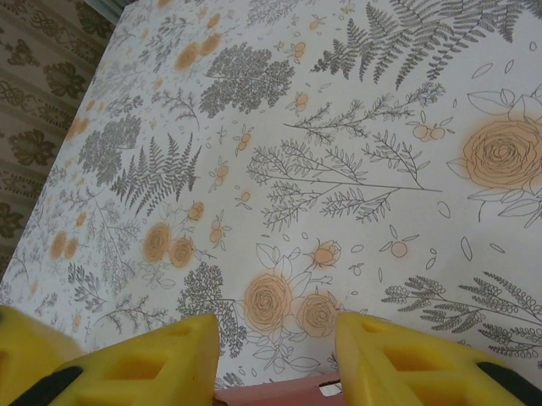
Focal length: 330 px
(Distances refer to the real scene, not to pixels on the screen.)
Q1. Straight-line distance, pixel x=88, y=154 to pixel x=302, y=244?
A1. roughly 40.2 centimeters

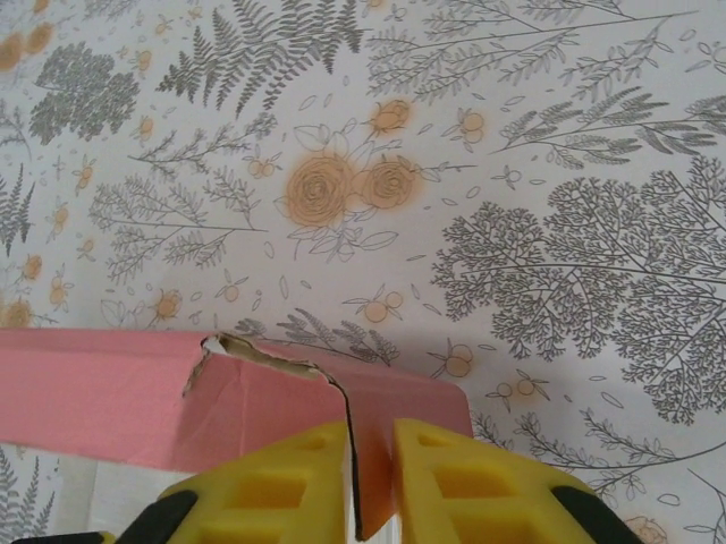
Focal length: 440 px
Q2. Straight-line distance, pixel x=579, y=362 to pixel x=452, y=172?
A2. roughly 10.6 centimeters

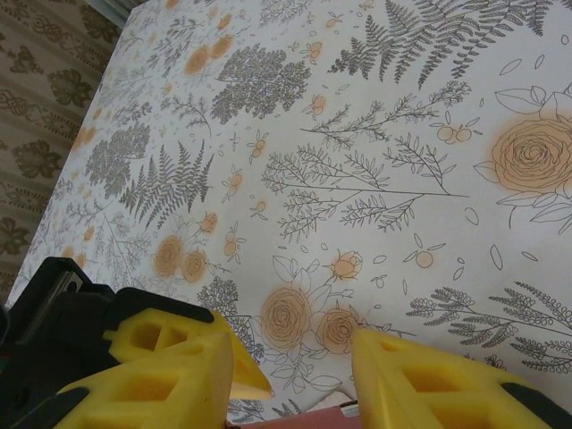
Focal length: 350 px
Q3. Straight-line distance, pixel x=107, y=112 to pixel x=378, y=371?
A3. roughly 57.4 centimeters

